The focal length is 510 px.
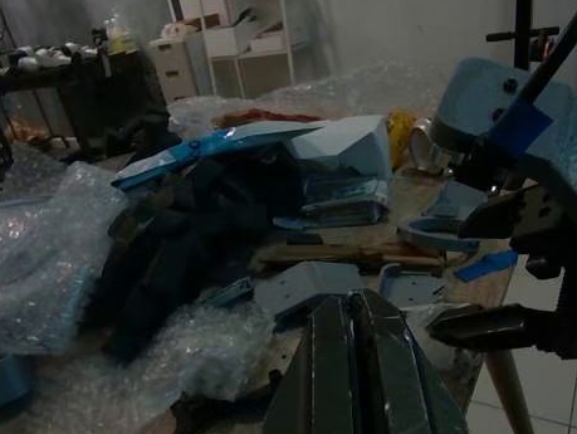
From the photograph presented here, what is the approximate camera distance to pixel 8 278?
1.112ft

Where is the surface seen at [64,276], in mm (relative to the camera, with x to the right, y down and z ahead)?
(-141, 38, 330)

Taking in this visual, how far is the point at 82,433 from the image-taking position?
0.257m

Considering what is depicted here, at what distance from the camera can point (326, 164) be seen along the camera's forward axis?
19.40 inches

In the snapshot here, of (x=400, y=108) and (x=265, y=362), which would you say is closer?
(x=265, y=362)

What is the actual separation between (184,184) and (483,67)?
21.9 cm

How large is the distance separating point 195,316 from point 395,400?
0.769 feet

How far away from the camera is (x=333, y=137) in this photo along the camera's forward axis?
499mm

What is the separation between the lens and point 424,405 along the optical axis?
0.232ft

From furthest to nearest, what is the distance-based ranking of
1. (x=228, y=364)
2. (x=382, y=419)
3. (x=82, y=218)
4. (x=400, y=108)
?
1. (x=400, y=108)
2. (x=82, y=218)
3. (x=228, y=364)
4. (x=382, y=419)

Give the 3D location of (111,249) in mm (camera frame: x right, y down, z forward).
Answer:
(-113, 21, 333)

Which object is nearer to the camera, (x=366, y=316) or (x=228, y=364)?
(x=366, y=316)

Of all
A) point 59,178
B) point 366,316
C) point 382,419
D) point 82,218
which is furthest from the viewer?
point 59,178

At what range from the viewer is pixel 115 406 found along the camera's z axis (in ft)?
0.850

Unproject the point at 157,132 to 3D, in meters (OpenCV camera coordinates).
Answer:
(-0.157, -0.101, 0.637)

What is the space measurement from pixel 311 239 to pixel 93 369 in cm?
19.7

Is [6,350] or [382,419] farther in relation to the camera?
[6,350]

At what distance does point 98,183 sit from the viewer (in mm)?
373

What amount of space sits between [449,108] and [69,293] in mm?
249

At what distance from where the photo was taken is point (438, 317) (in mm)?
293

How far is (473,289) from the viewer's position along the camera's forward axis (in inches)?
13.47

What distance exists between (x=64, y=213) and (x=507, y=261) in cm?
31.2

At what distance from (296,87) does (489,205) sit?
375mm
